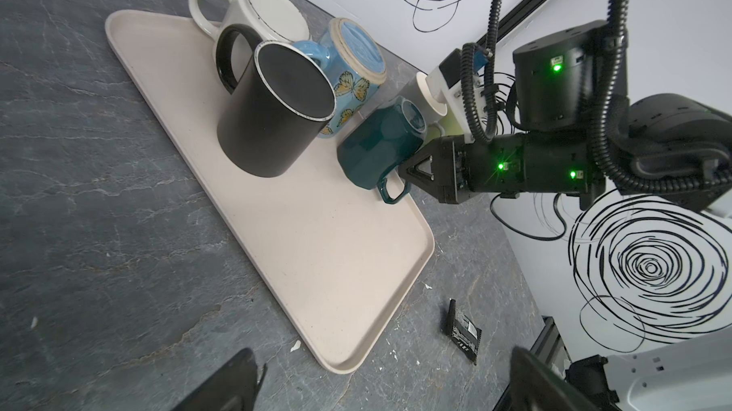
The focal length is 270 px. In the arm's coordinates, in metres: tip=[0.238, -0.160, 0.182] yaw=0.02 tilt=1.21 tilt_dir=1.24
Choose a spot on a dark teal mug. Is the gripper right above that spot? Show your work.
Dark teal mug: pixel (380, 143)
Spot straight below the gripper: (221, 388)
Gap right in the picture ≈ 0.088 m
Gap up in the picture ≈ 0.245 m
Picture right, in the arm's axes = (cos(yaw), sin(yaw)) = (cos(0.02), sin(0.02)) = (1.000, 0.020)
Picture up, in the arm's axes = (-sin(yaw), cos(yaw)) = (-0.020, 1.000)
Move = gap right × picture right + gap up × picture up = 0.088 × (1.000, 0.020) + 0.245 × (-0.020, 1.000) = (0.083, 0.247) m
New position = tip + move = (0.238, -0.160) + (0.083, 0.247) = (0.321, 0.087) m
Distance to move = √(0.083² + 0.247²) = 0.261 m
Lined up (within 0.02 m)? 0.261 ≥ 0.02, so no
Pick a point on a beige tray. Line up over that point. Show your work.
Beige tray: pixel (314, 253)
Spot straight below the gripper: (221, 388)
Gap right in the picture ≈ 0.056 m
Gap up in the picture ≈ 0.119 m
Picture right, in the arm's axes = (cos(yaw), sin(yaw)) = (cos(0.02), sin(0.02)) = (1.000, 0.020)
Picture up, in the arm's axes = (-sin(yaw), cos(yaw)) = (-0.020, 1.000)
Move = gap right × picture right + gap up × picture up = 0.056 × (1.000, 0.020) + 0.119 × (-0.020, 1.000) = (0.054, 0.120) m
New position = tip + move = (0.238, -0.160) + (0.054, 0.120) = (0.292, -0.040) m
Distance to move = √(0.054² + 0.120²) = 0.132 m
Lined up to begin with (within 0.02 m)? 0.132 ≥ 0.02, so no
